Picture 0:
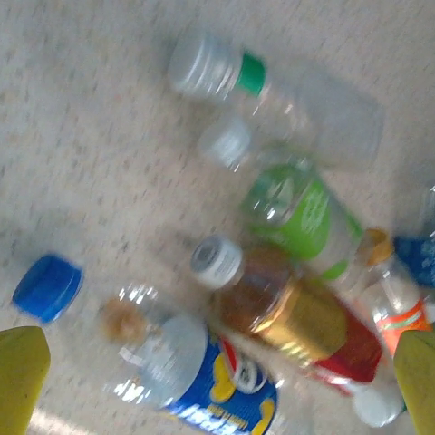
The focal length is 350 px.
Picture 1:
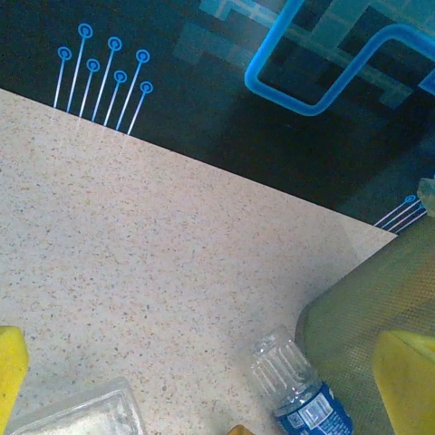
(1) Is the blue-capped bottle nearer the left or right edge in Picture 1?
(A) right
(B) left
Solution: A
